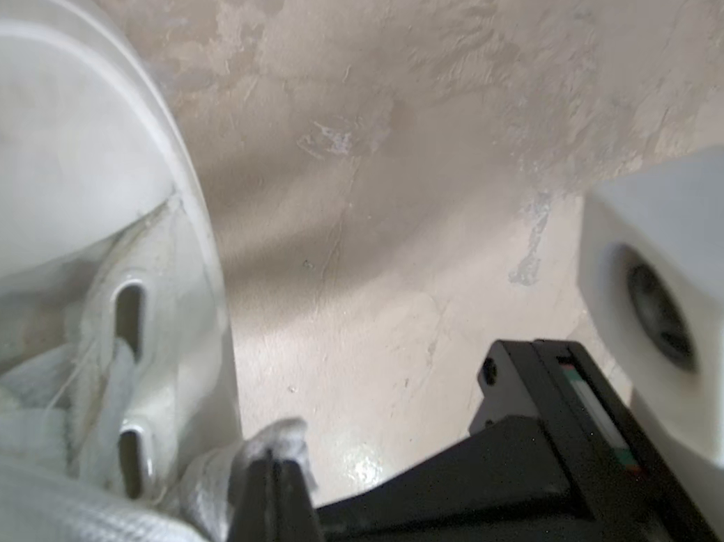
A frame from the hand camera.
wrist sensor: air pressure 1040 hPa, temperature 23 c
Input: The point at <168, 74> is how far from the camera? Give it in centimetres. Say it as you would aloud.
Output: Thirteen centimetres.
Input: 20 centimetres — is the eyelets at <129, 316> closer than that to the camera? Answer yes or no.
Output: Yes.
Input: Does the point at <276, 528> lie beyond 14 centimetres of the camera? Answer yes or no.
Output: No.
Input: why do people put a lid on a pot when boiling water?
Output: it traps the heat so the water boils faster.
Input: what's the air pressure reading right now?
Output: 1040 hPa
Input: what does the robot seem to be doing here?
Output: it seems to be gripping or moving some whitish fabric by a white container.
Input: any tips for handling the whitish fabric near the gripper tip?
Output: grip it gently and avoid snagging it
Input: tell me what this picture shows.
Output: a black gripper reaches toward some whitish fabric beside a white container with oval holes, over a worn beige surface.
